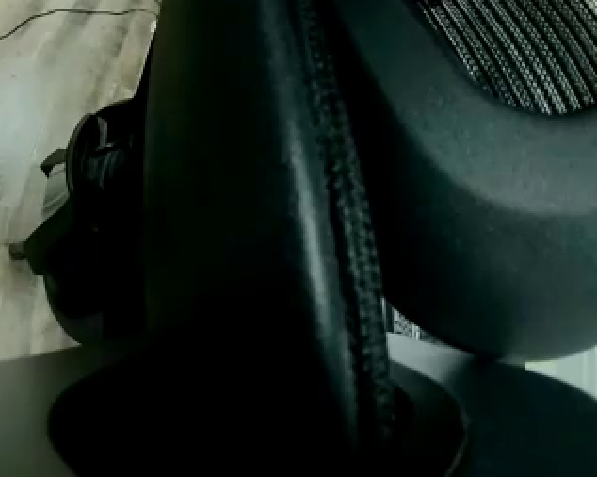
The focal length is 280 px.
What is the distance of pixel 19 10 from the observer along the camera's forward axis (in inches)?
21.20

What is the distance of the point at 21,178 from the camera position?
2.101ft

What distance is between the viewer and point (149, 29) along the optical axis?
104.8 cm

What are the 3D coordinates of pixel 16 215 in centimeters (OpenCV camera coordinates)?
(-85.7, -2.3, 62.7)

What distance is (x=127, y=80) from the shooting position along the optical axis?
3.145 feet

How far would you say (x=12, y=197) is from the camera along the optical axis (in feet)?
2.02

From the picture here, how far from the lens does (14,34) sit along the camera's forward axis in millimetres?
546

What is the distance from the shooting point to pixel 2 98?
56.2cm

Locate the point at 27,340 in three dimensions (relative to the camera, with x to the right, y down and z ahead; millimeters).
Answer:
(-771, 349, 622)

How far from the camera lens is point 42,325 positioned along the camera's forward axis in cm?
66.6

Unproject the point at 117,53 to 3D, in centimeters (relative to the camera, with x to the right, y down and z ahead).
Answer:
(-79.1, -78.8, 91.6)

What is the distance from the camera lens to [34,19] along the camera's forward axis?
1.958 feet
